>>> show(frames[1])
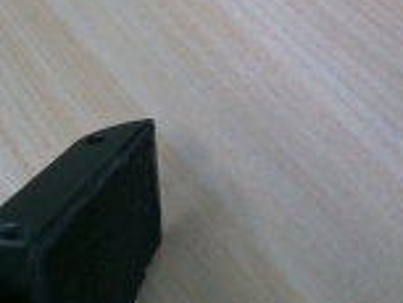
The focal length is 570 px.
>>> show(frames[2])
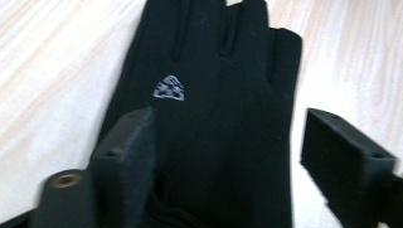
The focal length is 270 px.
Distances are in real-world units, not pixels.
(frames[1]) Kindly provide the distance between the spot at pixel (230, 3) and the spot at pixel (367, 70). Approximately 3.5 cm
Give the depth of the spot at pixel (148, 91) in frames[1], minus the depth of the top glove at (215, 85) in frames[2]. -4.2 cm
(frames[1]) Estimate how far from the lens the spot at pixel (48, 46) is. Approximately 13.2 cm
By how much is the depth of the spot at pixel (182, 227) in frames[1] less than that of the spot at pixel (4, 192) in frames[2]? 3.1 cm
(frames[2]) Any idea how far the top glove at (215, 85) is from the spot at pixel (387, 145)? Approximately 12.3 cm
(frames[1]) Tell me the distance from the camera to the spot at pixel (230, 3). Approximately 12.8 cm
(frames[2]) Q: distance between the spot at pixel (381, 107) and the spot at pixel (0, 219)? Approximately 24.0 cm
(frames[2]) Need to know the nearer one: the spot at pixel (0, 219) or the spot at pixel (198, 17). The spot at pixel (0, 219)
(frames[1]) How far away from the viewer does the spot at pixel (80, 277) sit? Approximately 7.1 cm
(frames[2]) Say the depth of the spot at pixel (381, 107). Approximately 19.1 cm
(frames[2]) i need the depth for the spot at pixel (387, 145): Approximately 18.0 cm
